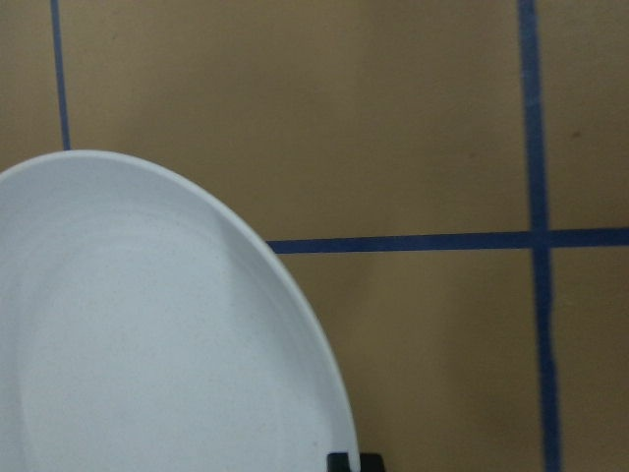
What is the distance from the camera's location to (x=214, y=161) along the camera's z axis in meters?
0.355

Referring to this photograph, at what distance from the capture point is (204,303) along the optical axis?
6.98 inches

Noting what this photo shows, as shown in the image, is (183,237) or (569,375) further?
(569,375)

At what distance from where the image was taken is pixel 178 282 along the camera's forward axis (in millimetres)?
180

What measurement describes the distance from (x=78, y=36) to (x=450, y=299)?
1.288ft

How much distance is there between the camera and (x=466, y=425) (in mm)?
286

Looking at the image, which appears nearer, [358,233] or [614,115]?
[614,115]

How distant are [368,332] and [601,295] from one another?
0.140 m

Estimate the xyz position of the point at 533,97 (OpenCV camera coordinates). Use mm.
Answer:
(123, -78, 258)

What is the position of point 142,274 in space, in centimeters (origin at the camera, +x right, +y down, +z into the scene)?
(-7.1, 1.6, 18.5)

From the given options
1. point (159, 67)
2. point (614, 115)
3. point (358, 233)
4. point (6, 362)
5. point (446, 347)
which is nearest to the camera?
point (6, 362)

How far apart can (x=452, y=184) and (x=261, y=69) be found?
6.34 inches

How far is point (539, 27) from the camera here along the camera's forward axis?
253 mm

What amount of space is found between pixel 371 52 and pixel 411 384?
21.9 centimetres

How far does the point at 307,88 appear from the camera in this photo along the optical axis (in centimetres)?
31.7

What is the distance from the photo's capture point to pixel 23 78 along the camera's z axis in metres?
0.450

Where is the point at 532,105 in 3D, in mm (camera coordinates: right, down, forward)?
(123, -73, 258)

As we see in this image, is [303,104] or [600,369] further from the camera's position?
[303,104]

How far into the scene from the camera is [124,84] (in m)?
0.390

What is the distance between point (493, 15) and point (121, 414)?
28.5 centimetres

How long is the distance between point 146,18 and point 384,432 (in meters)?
0.370

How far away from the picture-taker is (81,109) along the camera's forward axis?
41.5cm

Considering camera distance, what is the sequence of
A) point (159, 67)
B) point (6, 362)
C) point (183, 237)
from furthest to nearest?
point (159, 67), point (6, 362), point (183, 237)
